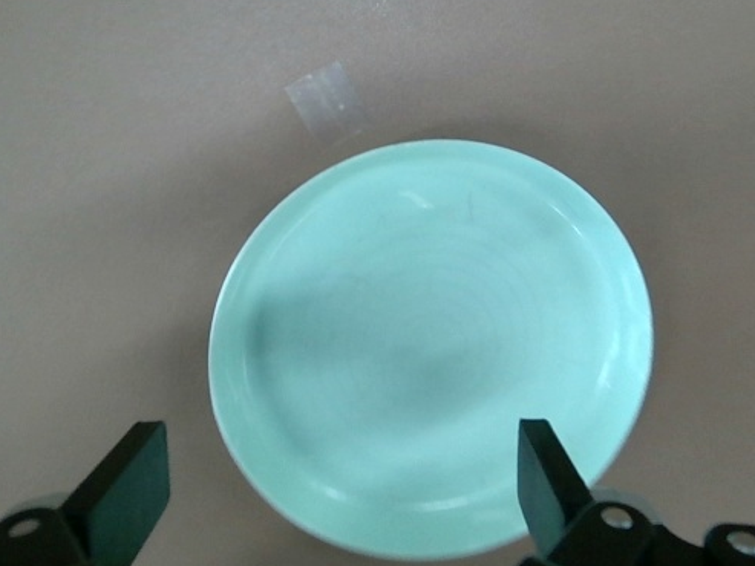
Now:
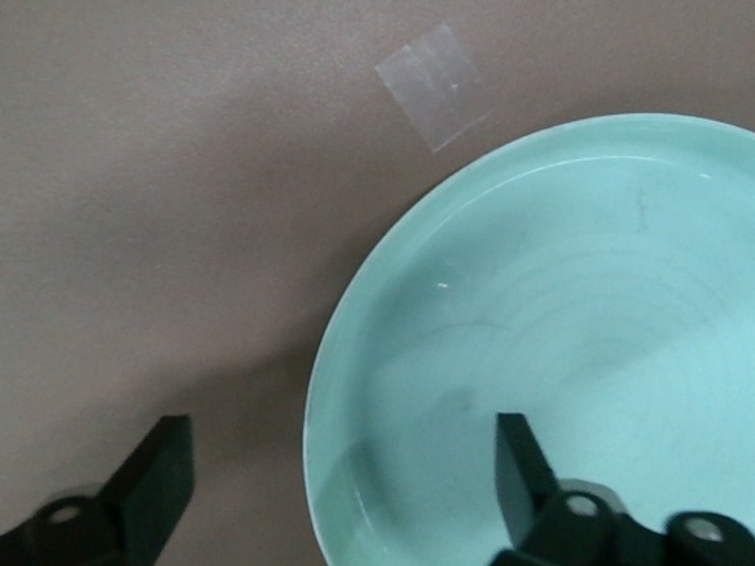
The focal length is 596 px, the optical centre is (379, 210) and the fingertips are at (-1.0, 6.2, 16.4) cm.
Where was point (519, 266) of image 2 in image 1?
[378, 238]
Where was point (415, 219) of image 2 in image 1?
[302, 197]
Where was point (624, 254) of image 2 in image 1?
[455, 237]
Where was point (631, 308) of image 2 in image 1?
[458, 275]
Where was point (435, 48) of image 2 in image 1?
[330, 78]
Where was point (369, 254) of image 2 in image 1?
[265, 219]
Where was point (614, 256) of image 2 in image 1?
[448, 237]
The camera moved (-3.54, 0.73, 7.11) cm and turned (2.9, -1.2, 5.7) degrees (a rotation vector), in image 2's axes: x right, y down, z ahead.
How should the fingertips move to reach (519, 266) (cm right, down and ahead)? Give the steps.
Same point in image 1: (378, 238)
Lens distortion: small
Without the rotation = (378, 238) rotated by (-2.9, 1.2, -5.7) degrees = (395, 268)
Shift in x = 395 - 519 = -124 px
Pixels from centre = 395 - 379 = 16 px
Depth = (focal length · move right - pixels from centre · move ahead) / shift = (596 · (-3.54) - 16 · 7.11) / (-124) = (-2109.84 - 113.76) / (-124) = -2223.6 / (-124) = 17.9 cm
Right of the camera = (x - centre x) · depth / focal length = (519 - 379) · 17.9 / 596 = 4.2 cm
Down from the camera = (y - centre y) · depth / focal length = (266 - 210) · 17.9 / 596 = 1.7 cm
Offset = (right, down, depth) - fingertips = (4.2, 1.7, 17.9) - (-1.0, 6.2, 16.4) = (5.2, -4.5, 1.5) cm
Between the fingers? no
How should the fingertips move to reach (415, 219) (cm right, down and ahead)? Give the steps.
Same point in image 1: (302, 197)
Lens distortion: small
Without the rotation = (302, 197) rotated by (-2.9, 1.2, -5.7) degrees = (315, 234)
Shift in x = 315 - 415 = -100 px
Pixels from centre = 315 - 379 = -64 px
Depth = (focal length · move right - pixels from centre · move ahead) / shift = (596 · (-3.54) - (-64) · 7.11) / (-100) = (-2109.84 - (-455.04)) / (-100) = -1654.8 / (-100) = 16.5 cm
Right of the camera = (x - centre x) · depth / focal length = (415 - 379) · 16.5 / 596 = 1.0 cm
Down from the camera = (y - centre y) · depth / focal length = (219 - 210) · 16.5 / 596 = 0.2 cm
Offset = (right, down, depth) - fingertips = (1.0, 0.2, 16.5) - (-1.0, 6.2, 16.4) = (2.0, -6.0, 0.1) cm
Between the fingers? no
